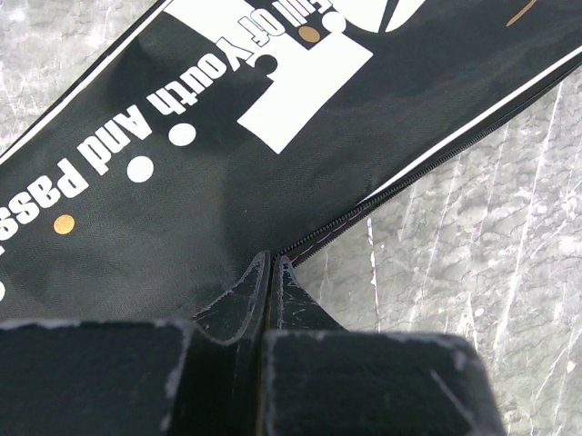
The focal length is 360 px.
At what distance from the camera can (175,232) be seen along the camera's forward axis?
0.578 ft

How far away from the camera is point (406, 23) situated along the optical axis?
0.668 feet

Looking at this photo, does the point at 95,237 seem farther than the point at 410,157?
No

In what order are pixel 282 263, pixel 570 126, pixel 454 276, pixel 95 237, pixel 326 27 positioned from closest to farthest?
pixel 282 263 < pixel 95 237 < pixel 326 27 < pixel 454 276 < pixel 570 126

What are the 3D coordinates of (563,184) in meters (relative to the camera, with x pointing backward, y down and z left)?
(-0.286, -0.029, -0.222)

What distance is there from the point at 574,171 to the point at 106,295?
352 millimetres

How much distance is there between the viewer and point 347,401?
30 millimetres

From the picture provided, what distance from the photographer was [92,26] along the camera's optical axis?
19.3 centimetres

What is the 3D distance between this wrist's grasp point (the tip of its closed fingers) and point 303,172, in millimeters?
58

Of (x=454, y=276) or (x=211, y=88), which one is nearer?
(x=211, y=88)

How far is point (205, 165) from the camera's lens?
179mm

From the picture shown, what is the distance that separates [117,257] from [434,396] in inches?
6.76

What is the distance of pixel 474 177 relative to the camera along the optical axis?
26.2 cm

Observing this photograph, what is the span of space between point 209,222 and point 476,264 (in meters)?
0.202

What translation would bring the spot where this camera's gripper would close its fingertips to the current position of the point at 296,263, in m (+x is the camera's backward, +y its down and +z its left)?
(-0.062, 0.008, -0.010)

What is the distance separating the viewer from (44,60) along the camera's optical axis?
0.612 ft

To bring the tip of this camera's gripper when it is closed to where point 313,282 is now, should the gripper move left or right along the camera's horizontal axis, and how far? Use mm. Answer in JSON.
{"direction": "right", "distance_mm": 21}

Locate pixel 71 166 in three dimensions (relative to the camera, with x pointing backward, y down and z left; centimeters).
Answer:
(-17.2, -2.6, 10.7)

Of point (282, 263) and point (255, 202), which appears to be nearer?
point (282, 263)

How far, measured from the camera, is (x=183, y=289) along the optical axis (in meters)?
0.175

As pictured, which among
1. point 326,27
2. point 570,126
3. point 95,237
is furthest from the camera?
point 570,126

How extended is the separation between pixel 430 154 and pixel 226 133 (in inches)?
4.45

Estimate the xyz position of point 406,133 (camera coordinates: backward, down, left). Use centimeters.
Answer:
(-19.8, -4.9, -6.5)

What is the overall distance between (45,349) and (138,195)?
0.153m

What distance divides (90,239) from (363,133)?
0.150 m

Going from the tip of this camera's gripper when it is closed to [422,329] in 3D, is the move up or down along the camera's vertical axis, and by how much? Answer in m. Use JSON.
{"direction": "down", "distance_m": 0.060}

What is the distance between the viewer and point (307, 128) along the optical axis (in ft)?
0.618
